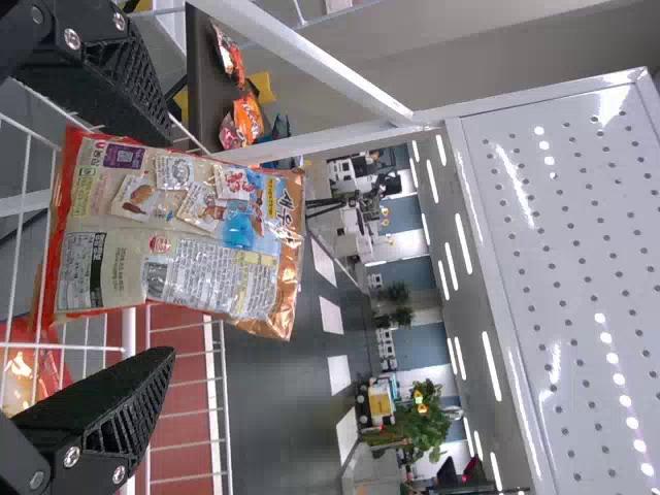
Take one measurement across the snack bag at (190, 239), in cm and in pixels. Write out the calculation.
Real size ≈ 20.4 cm
Endpoints: (51, 227), (301, 250)
Size in the image = √((301 - 51)² + (250 - 227)²) = 251 px
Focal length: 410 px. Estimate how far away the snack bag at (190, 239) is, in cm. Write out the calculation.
Depth = focal length · real size / size in the image = 410 · 20.4 / 251 = 33.3 cm
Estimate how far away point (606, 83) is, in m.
0.381
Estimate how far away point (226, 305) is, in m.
0.332
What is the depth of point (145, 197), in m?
0.327
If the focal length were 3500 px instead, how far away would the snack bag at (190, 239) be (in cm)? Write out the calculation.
Depth = focal length · real size / size in the image = 3500 · 20.4 / 251 = 284.5 cm
